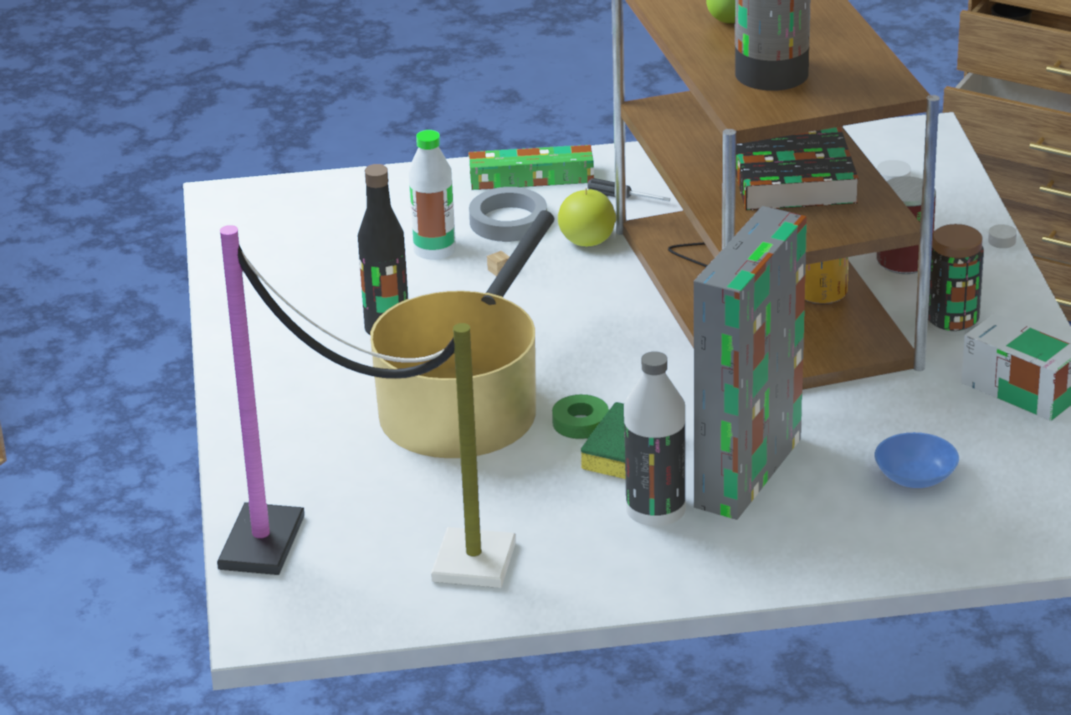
[request] Is the bottle at [432, 200] or point [248, 398] the nearer one?
[reply] That would be point [248, 398].
[request] What is the depth value of the book at [796, 171]? (in metres)
[reply] About 3.45 m from the camera.
[request] Estimate how far the book at [796, 171] lies from point [594, 687] in the physical scene. (in metres)
[reply] Just about 1.20 m.
[request] How distant is the bottle at [432, 200] from point [509, 326]? (in metres)
[reply] Just about 0.31 m.
[request] Distance of point [554, 419] from the lens? (in metres)
[reply] Looks like 3.40 m.
